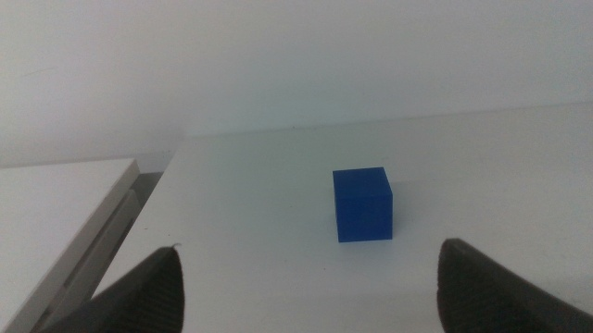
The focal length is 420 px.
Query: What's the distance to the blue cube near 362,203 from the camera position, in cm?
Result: about 37.3 cm
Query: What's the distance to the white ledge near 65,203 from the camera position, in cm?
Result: about 52.1 cm
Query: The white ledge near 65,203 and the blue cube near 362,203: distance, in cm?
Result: about 37.7 cm
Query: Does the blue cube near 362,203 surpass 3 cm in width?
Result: yes
